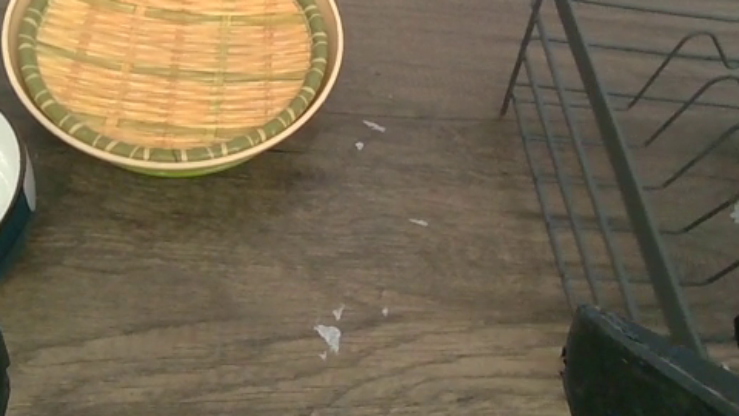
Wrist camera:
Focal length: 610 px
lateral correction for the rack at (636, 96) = Right
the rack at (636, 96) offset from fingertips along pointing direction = 12.8 inches
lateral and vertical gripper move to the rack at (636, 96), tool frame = 10.0 inches to the right and 3.4 inches down
